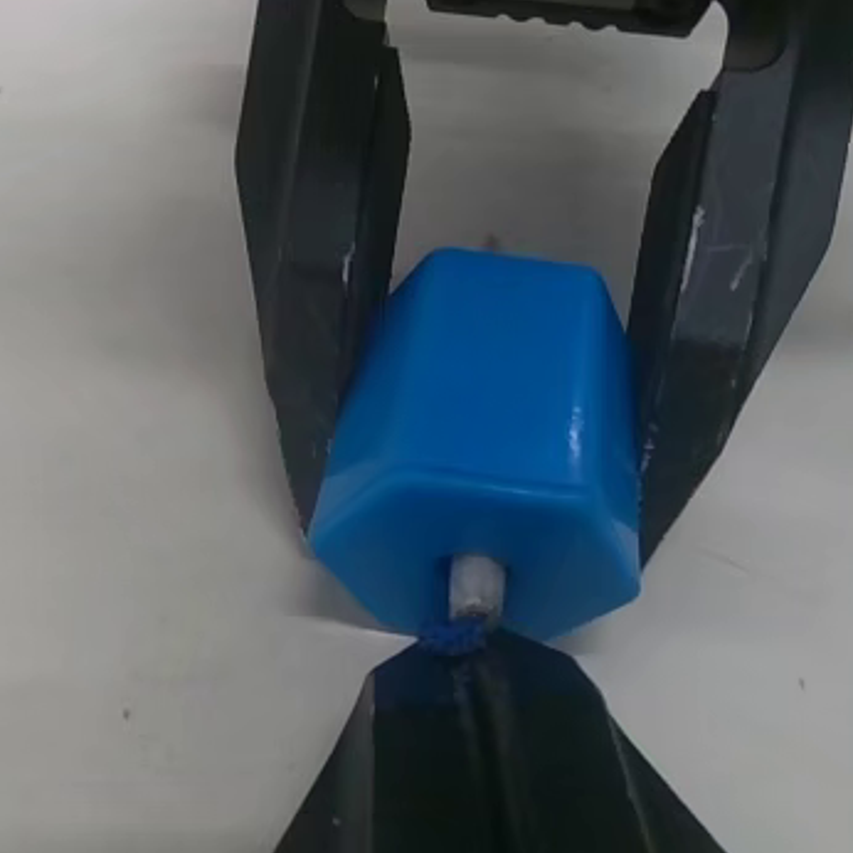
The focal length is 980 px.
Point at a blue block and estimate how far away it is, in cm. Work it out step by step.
Position in the image: (486, 427)
Edge pixels: (332, 437), (635, 449)
Apparent size = √((635 − 332)² + (449 − 437)²) = 303 px
Physical size ≈ 2.9 cm
Depth = focal length × physical size / apparent size = 980 × 2.9 / 303 = 9.4 cm
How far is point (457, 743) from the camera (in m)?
0.080
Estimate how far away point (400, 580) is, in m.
0.095
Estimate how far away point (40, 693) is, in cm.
9.9
